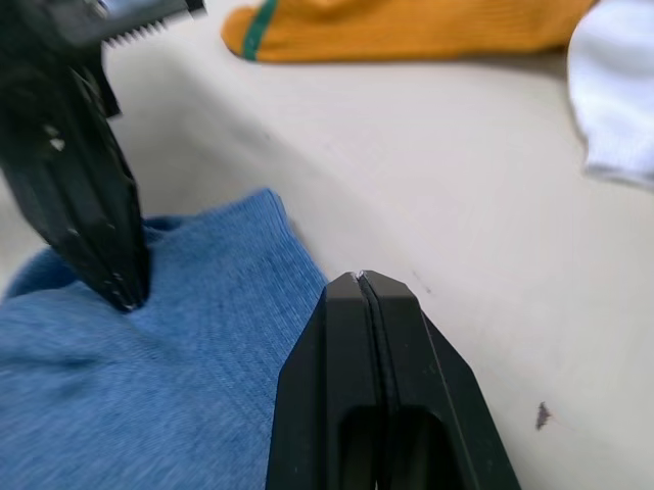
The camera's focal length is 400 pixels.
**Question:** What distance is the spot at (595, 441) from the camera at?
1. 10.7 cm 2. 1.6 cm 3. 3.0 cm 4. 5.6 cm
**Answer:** 1

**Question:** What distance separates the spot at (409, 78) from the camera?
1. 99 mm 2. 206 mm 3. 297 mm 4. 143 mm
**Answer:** 2

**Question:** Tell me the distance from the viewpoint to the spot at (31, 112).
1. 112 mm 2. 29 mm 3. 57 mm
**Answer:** 1

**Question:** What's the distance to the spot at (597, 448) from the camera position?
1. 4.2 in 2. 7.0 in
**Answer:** 1

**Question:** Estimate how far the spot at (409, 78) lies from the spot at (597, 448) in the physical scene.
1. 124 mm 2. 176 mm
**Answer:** 2

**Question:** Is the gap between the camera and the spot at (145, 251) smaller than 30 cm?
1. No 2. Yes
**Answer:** 2

